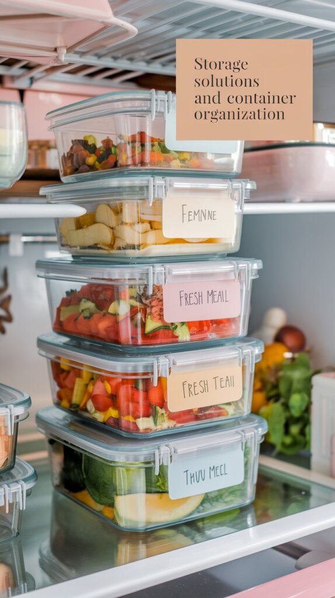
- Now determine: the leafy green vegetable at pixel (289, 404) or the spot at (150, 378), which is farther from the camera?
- The leafy green vegetable at pixel (289, 404)
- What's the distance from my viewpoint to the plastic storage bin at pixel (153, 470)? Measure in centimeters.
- Approx. 98.1 cm
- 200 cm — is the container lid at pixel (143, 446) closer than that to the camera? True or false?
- True
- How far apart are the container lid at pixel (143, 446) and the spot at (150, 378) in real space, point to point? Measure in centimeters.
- Approx. 6.2 cm
